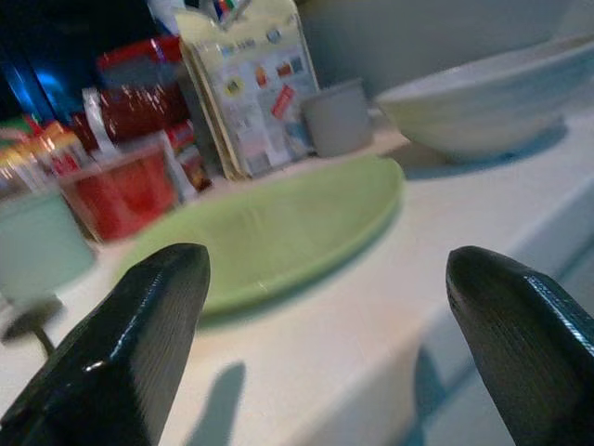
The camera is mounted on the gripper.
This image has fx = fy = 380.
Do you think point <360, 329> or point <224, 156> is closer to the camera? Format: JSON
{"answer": "point <360, 329>"}

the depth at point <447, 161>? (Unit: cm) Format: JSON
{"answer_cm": 32.2}

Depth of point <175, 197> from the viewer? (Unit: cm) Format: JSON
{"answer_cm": 47.6}

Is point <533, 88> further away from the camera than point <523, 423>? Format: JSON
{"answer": true}

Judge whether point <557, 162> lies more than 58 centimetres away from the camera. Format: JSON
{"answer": false}

